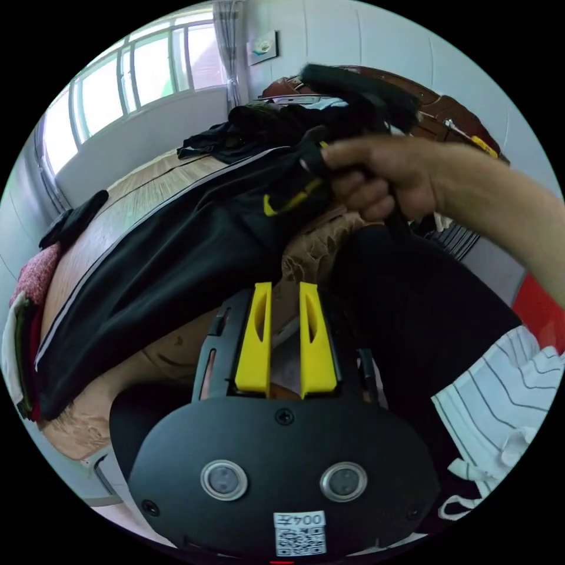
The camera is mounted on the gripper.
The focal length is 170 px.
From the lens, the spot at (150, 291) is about 22.6 cm away.
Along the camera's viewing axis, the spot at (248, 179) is 40.3 cm out.
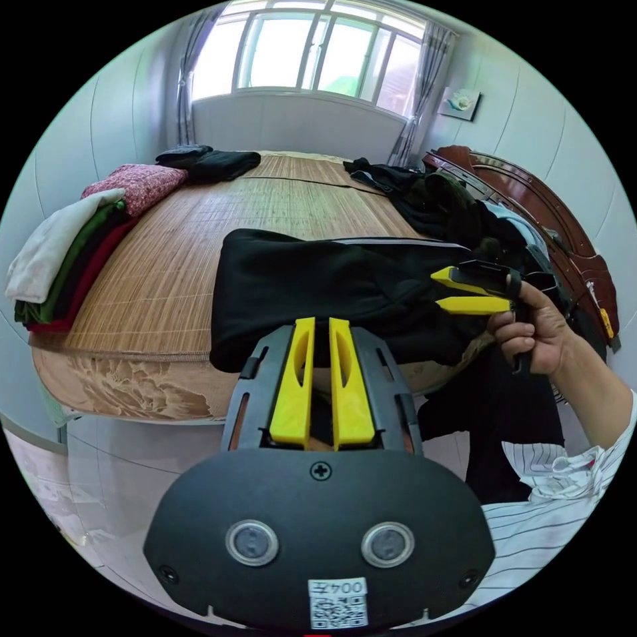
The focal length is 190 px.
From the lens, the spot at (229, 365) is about 28.0 cm away.
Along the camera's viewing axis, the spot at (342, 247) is 43.1 cm out.
